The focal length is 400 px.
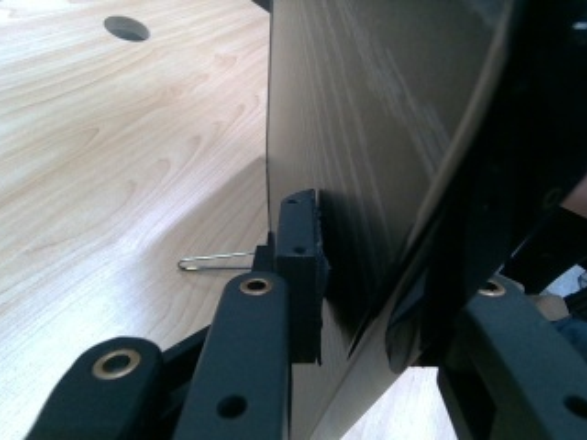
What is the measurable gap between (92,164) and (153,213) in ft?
0.220

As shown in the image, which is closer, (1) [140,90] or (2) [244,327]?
(2) [244,327]

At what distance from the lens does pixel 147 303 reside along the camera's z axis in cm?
28.3

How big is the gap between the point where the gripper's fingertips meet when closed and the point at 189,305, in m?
0.212

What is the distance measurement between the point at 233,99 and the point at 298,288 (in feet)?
1.352

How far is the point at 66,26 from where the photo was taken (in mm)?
428

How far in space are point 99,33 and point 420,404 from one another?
1.606 feet

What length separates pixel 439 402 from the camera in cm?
32.4

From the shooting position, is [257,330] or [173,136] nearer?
[257,330]

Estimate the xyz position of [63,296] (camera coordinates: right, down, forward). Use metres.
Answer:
(-0.151, 0.050, 0.265)

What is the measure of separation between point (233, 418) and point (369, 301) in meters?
0.031

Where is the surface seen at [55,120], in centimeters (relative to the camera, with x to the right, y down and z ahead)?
(-20.5, -8.6, 34.8)

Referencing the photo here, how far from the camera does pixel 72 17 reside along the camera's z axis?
440 mm

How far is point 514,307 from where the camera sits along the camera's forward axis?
7.0 cm

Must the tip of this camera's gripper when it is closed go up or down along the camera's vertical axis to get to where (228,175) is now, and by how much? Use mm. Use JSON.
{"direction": "up", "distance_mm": 45}

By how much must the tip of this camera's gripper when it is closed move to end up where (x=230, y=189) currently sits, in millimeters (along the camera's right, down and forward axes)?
(-72, -30, 265)

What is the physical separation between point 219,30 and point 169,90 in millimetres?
167

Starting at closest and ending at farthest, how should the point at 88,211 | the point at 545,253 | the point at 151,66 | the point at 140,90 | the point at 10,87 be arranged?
the point at 88,211 < the point at 10,87 < the point at 140,90 < the point at 151,66 < the point at 545,253

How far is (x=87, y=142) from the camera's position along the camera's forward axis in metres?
0.347

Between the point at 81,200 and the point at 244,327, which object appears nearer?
the point at 244,327

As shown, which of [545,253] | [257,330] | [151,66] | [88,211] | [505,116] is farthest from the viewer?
[545,253]

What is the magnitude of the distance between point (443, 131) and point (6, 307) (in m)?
0.287

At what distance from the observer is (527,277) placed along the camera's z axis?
583mm

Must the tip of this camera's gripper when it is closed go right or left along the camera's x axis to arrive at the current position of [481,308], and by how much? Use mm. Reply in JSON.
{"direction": "right", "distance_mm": 20}

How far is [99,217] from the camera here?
30.9cm

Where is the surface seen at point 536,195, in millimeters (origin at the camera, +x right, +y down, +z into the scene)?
(29, -3, 46)

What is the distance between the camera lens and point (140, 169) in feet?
1.149
